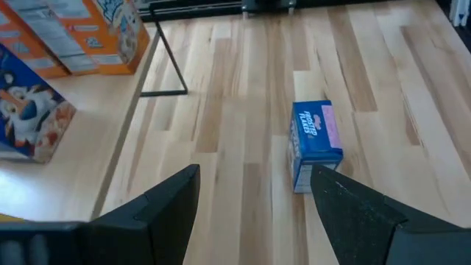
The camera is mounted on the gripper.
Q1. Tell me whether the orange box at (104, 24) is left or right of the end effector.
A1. Left.

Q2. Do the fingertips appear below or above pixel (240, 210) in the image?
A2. Above.

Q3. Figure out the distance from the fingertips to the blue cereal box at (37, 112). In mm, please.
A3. Approximately 241 mm.

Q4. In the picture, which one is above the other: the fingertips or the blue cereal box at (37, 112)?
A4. The blue cereal box at (37, 112).

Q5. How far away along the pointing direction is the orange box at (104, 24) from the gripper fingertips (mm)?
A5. Approximately 170 mm.

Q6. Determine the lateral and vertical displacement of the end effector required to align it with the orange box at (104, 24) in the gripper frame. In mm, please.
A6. Left: 148 mm; up: 79 mm.

